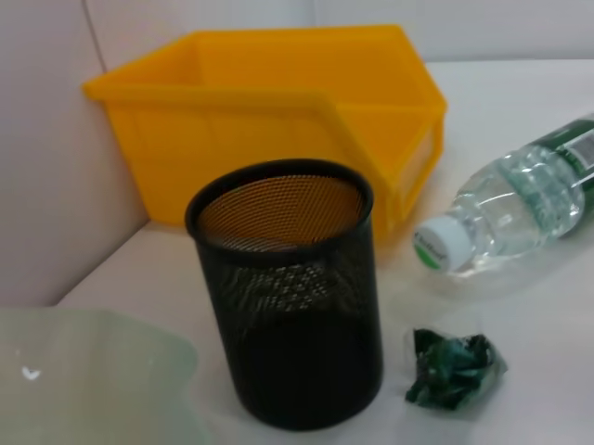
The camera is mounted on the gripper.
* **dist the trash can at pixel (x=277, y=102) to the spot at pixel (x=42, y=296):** 0.20 m
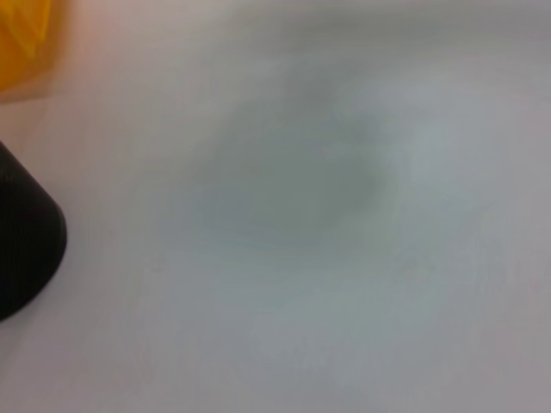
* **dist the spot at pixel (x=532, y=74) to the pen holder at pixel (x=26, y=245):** 0.27 m
